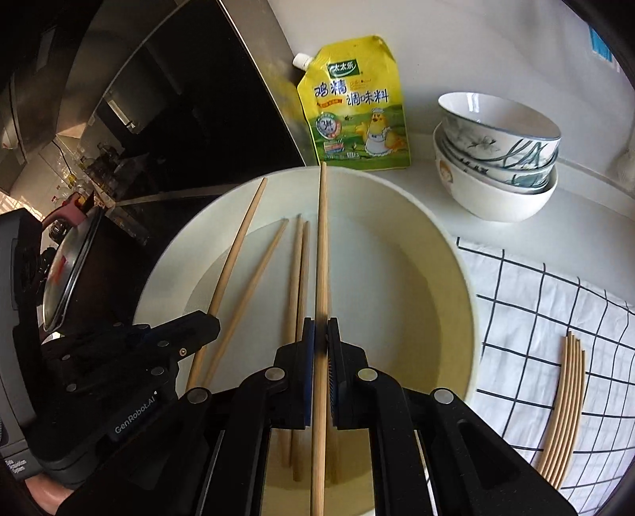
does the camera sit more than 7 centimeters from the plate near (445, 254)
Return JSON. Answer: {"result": true}
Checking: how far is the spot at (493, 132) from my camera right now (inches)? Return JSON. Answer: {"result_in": 4.4}
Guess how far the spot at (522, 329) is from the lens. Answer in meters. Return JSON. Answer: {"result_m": 0.153}
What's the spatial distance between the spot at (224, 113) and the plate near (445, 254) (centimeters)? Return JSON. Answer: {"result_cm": 28.3}
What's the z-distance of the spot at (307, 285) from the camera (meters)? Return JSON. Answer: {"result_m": 0.213}
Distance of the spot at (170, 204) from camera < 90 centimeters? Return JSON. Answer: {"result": true}
